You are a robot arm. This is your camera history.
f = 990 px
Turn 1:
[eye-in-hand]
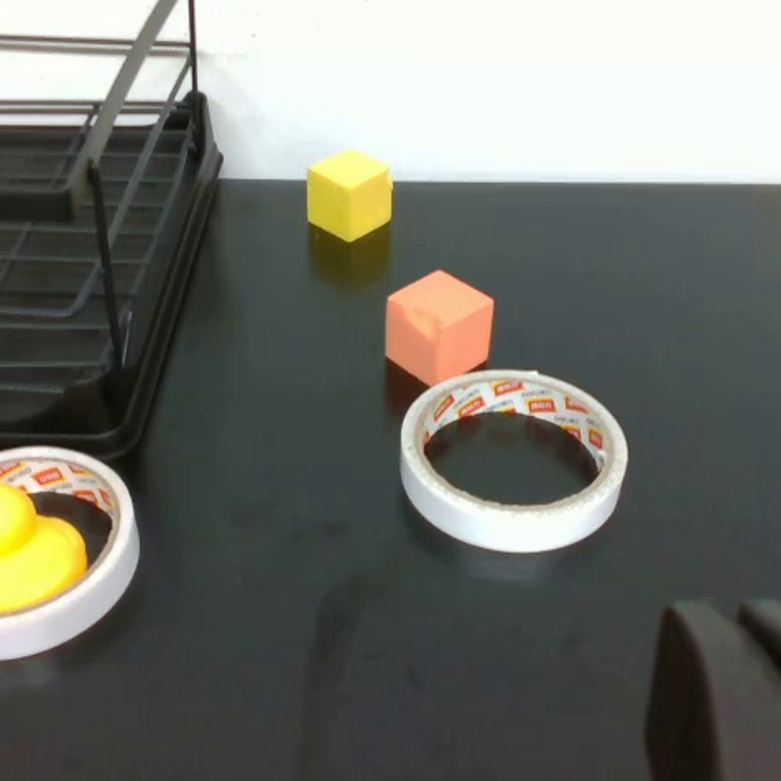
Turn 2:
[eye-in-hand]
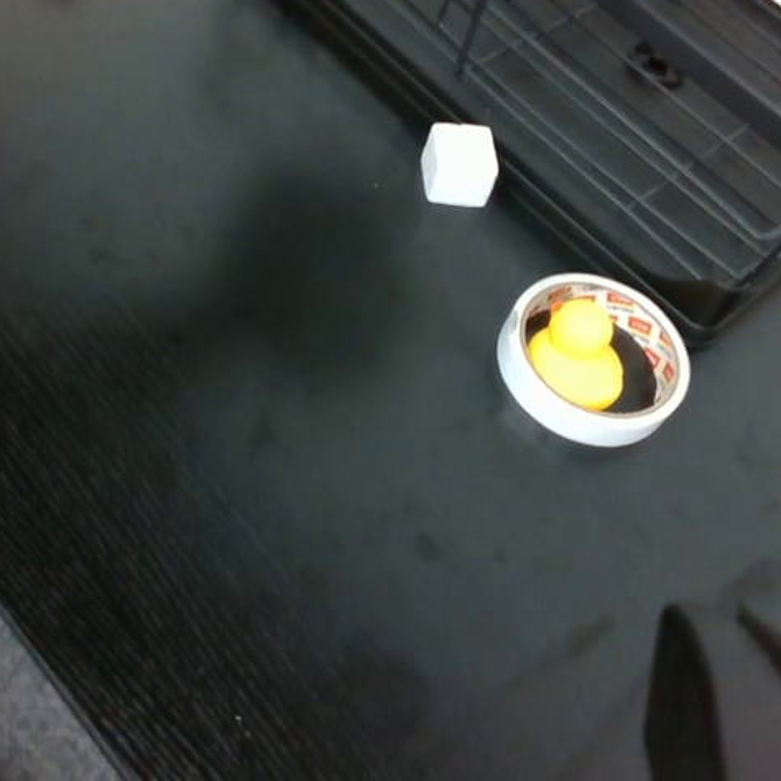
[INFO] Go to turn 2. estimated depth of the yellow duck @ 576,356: 49.7 cm
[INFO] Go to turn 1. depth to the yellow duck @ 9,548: 38.8 cm
